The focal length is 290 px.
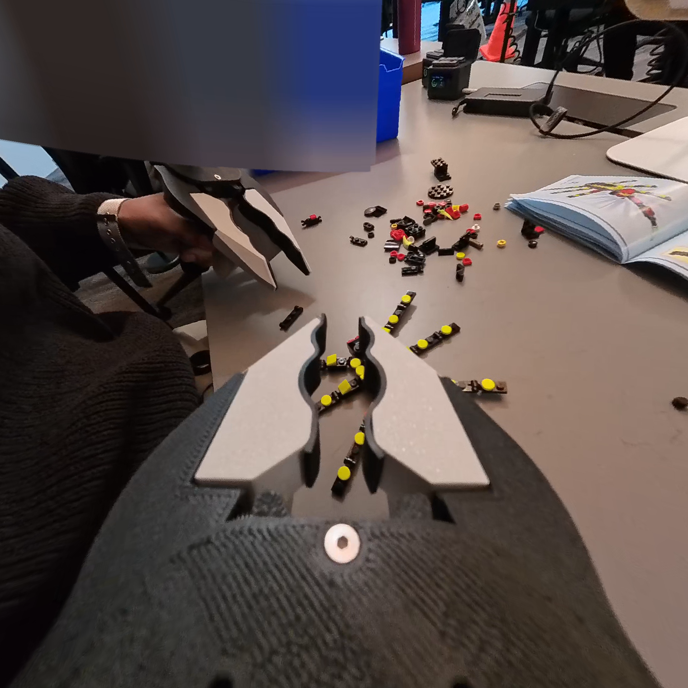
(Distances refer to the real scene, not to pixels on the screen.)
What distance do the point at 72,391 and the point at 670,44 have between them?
2224 mm

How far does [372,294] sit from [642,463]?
0.221 metres

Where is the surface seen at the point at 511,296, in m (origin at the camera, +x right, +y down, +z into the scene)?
(0.147, -0.042, 0.254)

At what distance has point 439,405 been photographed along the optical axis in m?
0.083

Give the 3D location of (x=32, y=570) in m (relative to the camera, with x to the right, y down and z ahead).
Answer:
(-0.144, 0.105, 0.134)

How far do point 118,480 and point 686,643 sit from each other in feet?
0.949

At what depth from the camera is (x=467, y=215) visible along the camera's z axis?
1.111 ft

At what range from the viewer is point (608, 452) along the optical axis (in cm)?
17.0

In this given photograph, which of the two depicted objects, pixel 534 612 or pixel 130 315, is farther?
pixel 130 315

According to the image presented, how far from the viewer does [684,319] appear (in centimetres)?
21.2

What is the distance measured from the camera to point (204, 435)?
0.241 ft

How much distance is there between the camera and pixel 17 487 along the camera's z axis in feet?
0.468

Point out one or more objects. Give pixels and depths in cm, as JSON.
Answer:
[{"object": "open instruction booklet", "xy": [595, 216], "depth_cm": 25.9}, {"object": "black plate", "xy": [291, 317], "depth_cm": 28.0}, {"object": "spider", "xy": [340, 387], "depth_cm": 21.6}]

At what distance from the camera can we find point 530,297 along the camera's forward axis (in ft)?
0.818

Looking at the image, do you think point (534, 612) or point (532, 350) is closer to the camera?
point (534, 612)

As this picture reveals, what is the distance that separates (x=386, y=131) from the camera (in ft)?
1.662

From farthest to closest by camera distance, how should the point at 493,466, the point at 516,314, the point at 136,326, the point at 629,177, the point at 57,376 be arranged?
the point at 629,177
the point at 136,326
the point at 516,314
the point at 57,376
the point at 493,466
